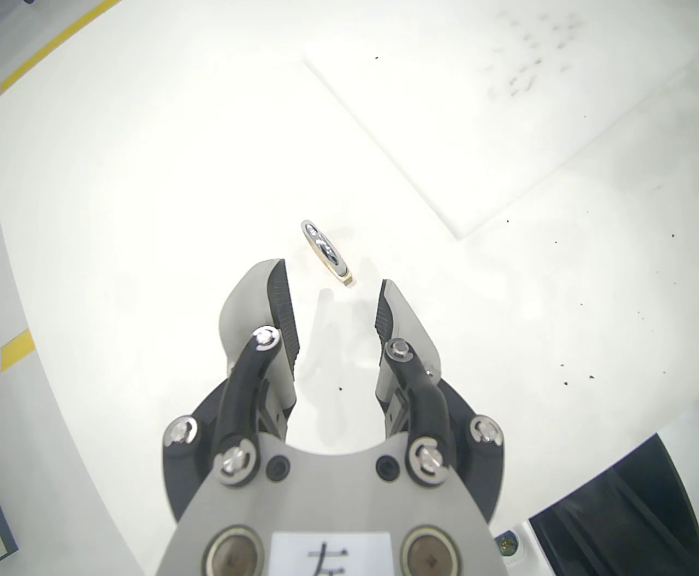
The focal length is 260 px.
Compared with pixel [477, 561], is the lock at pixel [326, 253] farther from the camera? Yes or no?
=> Yes
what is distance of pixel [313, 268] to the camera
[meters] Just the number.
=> 0.197
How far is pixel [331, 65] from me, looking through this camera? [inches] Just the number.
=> 8.0
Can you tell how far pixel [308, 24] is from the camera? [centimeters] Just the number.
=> 20.9
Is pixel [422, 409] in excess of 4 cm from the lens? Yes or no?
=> Yes
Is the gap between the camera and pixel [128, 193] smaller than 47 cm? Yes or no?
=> Yes
